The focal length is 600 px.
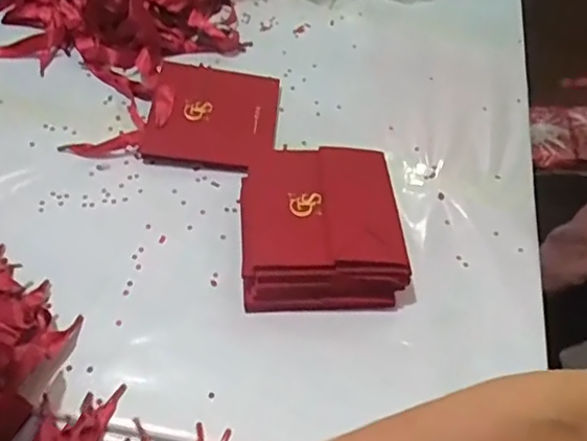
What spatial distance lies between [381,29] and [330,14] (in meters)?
0.078

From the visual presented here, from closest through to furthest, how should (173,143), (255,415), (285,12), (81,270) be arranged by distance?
(255,415) < (81,270) < (173,143) < (285,12)

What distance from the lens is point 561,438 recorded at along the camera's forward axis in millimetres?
333

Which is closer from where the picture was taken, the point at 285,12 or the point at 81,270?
the point at 81,270

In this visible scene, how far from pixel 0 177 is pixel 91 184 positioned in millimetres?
94

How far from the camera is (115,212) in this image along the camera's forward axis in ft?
1.994

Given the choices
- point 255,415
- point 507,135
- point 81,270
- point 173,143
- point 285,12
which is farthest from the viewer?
point 285,12

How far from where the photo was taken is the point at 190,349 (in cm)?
52.4

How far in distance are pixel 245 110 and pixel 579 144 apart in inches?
35.79

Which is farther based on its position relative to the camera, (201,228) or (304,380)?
(201,228)

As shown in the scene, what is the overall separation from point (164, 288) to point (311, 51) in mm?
382

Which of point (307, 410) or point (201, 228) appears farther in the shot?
point (201, 228)

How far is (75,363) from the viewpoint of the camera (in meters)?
0.509

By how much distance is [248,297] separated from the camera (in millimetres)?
540

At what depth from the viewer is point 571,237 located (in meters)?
0.830

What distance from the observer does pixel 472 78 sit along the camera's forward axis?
2.514 feet

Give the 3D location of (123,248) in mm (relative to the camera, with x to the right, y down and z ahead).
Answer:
(-164, 27, 583)

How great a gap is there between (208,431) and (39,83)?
1.494ft

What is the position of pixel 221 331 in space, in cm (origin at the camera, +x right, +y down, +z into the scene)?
(-6.4, 9.9, 53.5)

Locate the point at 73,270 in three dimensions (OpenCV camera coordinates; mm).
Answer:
(-204, 46, 559)

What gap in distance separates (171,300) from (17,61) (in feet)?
1.257

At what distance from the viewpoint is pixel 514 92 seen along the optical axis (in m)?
0.766

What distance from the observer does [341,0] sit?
84.9cm
